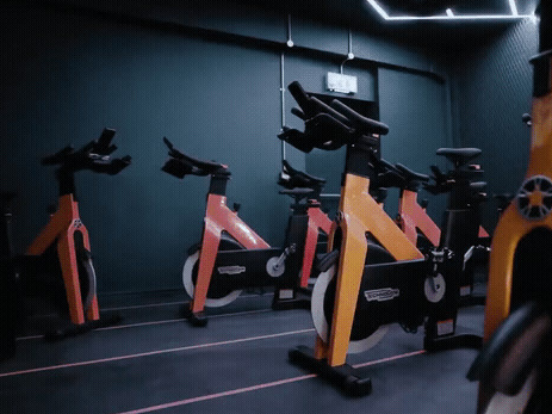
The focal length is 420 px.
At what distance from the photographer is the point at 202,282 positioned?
338 cm

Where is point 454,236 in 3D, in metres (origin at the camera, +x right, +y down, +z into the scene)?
(1.03, 0.17, 2.32)

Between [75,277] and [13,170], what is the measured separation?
172 centimetres

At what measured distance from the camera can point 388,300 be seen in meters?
2.11

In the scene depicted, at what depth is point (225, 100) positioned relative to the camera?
506 centimetres

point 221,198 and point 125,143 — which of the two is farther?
point 125,143

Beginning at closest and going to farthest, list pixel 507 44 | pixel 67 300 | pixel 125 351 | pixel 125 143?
pixel 125 351
pixel 67 300
pixel 125 143
pixel 507 44

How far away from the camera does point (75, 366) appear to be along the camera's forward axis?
2.47m

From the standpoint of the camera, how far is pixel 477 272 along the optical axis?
5349 millimetres

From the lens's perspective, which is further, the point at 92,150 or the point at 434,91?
the point at 434,91

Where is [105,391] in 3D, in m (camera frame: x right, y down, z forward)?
(-0.80, 0.87, 2.07)

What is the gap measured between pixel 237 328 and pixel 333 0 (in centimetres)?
392

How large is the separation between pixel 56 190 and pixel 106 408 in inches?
119

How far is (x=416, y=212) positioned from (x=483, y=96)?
3.08 metres

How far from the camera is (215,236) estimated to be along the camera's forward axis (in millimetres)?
3413

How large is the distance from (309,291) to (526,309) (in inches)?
133

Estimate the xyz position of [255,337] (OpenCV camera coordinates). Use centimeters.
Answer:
(-13, 89, 289)

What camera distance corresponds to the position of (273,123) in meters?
5.26

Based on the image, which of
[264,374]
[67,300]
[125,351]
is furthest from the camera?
[67,300]

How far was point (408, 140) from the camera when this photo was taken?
604cm

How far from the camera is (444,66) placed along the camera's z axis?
20.8 feet

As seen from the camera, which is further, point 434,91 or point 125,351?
point 434,91

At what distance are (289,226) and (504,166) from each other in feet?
11.3
